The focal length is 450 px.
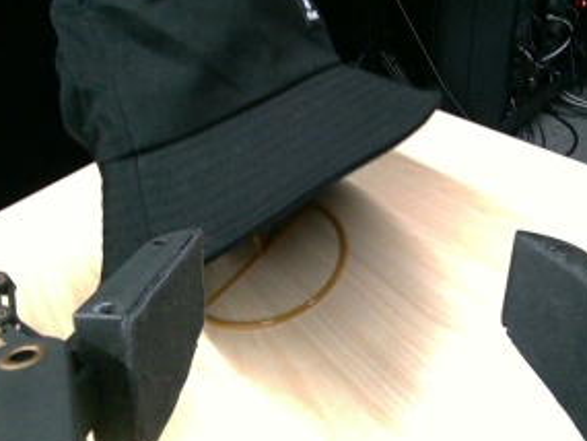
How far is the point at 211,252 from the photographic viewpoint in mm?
189

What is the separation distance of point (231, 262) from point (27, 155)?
945 mm

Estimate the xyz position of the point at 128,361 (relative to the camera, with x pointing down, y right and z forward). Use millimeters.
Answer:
(21, -24, 66)

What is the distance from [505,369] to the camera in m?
0.291

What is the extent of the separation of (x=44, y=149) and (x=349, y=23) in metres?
1.006

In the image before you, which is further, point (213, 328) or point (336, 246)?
point (336, 246)

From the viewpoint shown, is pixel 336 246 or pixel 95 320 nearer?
pixel 95 320

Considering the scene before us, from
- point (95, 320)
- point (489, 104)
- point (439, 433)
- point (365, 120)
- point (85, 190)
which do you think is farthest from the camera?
point (489, 104)

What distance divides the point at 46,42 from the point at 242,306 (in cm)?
96.7

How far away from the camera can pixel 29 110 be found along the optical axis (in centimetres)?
107.7

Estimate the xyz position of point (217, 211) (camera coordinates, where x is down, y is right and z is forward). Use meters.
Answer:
(-0.004, -0.033, 0.199)

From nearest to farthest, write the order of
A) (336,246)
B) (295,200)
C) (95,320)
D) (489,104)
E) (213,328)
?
(95,320) < (295,200) < (213,328) < (336,246) < (489,104)

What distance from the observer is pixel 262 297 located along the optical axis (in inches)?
14.79

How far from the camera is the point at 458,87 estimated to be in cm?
143.3

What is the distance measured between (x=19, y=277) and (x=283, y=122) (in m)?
0.374

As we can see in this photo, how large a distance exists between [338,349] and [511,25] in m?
1.205

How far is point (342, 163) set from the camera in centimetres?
19.6

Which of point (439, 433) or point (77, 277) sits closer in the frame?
point (439, 433)

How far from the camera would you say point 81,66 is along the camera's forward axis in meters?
0.220

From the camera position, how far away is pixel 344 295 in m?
0.361

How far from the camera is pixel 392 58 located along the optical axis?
4.921 ft

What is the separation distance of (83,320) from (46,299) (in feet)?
1.372

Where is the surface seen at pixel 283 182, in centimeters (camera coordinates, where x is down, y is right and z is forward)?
(-1.7, -0.4, 19.7)
